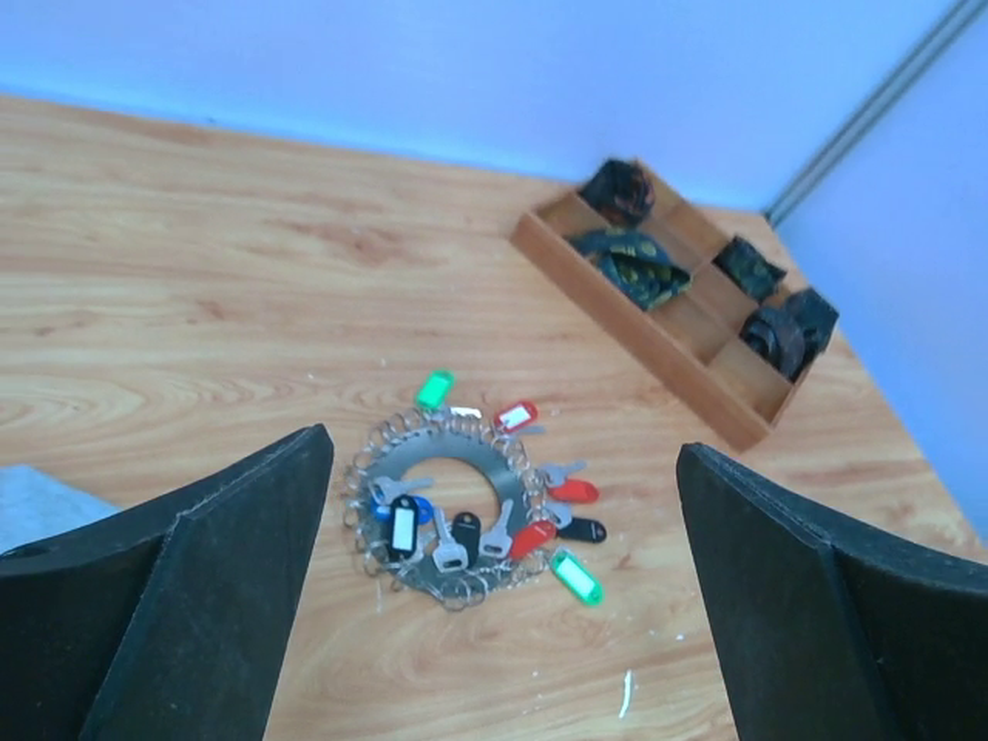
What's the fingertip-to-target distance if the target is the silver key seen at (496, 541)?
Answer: 335 mm.
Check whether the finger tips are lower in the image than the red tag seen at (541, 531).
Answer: No.
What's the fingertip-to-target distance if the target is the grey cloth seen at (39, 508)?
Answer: 347 mm.
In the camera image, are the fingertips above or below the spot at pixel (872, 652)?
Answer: Above.
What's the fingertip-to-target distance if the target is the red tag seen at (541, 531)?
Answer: 346 mm.
